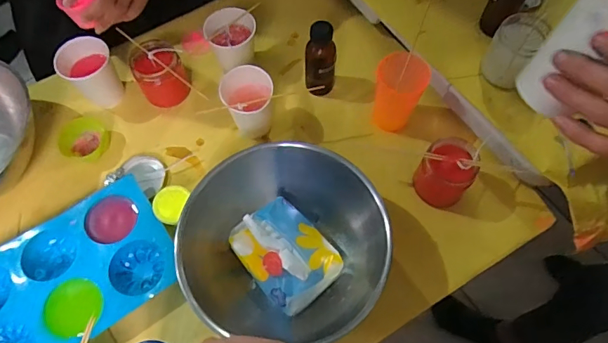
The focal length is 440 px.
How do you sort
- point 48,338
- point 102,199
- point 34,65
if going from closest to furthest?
point 48,338 → point 102,199 → point 34,65

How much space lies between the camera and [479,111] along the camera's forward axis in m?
0.60

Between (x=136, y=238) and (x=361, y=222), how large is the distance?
11.35 inches

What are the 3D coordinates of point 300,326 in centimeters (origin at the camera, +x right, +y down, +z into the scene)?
(-0.5, 18.7, 53.0)

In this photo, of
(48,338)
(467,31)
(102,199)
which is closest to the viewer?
(48,338)

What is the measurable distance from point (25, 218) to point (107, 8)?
311 mm

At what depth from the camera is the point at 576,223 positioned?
0.56 metres

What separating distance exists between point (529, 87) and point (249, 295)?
15.21 inches

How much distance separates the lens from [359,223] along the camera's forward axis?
53.0 cm

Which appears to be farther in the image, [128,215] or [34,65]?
[34,65]

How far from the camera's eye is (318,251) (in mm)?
508

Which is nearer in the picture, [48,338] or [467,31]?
[48,338]

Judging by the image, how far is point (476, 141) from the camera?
0.62 meters

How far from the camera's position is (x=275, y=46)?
27.83 inches

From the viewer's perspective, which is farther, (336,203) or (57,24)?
(57,24)

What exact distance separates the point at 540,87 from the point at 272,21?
0.49 m

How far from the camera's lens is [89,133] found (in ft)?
2.10

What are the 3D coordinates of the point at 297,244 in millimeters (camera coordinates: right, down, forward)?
(-8, 85, 506)

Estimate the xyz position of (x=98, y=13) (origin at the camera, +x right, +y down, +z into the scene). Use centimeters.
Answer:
(-23.0, -17.7, 49.2)

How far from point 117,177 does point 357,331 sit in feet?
1.25

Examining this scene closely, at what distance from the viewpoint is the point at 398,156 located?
2.015ft

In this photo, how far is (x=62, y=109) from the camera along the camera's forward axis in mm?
666

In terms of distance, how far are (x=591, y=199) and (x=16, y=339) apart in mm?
734
